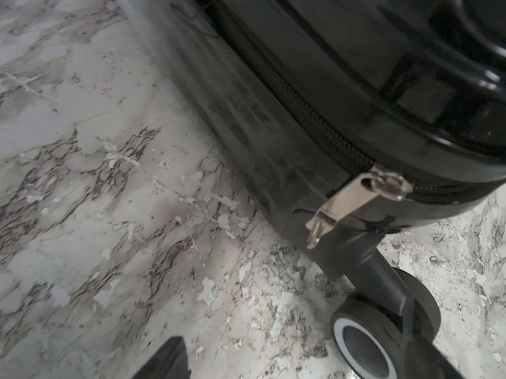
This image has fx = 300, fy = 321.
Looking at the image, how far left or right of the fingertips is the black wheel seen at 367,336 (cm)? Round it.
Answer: Just about 4 cm to the right.
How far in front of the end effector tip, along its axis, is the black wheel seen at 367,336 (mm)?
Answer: 53 mm along the approach axis.
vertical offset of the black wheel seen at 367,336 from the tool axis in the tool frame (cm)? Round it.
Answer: Go 7 cm down.
